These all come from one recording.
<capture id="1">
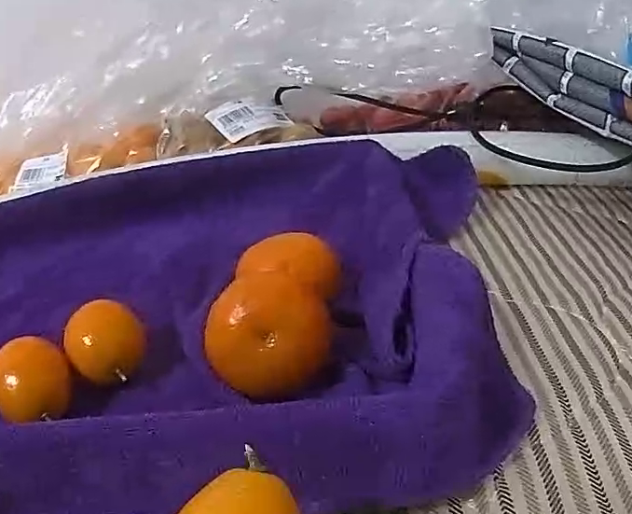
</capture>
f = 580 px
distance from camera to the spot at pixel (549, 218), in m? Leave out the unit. 0.304
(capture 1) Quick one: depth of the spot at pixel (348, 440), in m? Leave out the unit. 0.138
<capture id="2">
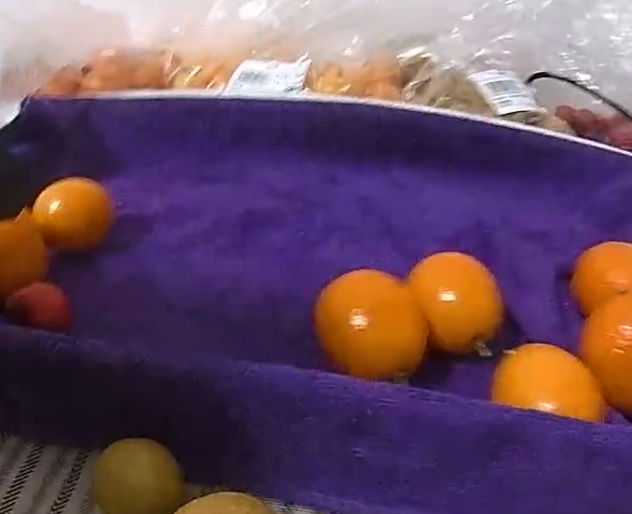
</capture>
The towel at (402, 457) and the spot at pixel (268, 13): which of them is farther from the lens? spot at pixel (268, 13)
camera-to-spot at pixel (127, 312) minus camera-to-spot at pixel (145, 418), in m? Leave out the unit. 0.062
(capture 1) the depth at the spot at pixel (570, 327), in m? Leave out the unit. 0.219
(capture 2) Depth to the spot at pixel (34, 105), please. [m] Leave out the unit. 0.266
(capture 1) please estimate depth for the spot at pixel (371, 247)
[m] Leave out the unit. 0.232
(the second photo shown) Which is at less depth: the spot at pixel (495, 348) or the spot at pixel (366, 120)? spot at pixel (495, 348)
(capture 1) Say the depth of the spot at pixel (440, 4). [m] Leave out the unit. 0.395
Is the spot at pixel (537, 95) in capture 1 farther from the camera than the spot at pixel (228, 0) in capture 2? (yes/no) no
